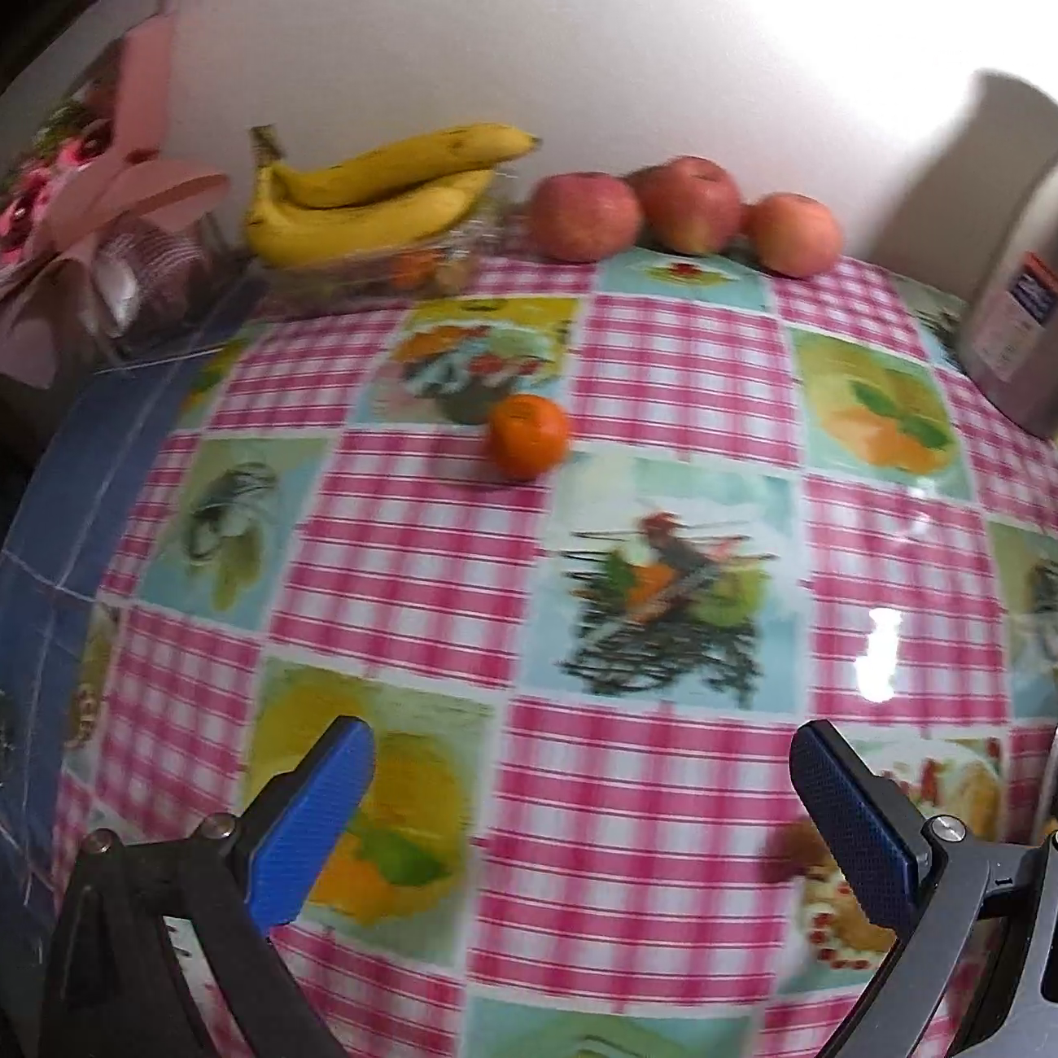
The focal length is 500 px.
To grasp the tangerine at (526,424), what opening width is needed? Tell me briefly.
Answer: The breadth of the tangerine at (526,424) is about 3.6 cm.
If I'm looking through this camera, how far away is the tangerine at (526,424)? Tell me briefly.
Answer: Along the camera's viewing axis, the tangerine at (526,424) is 20.8 cm out.
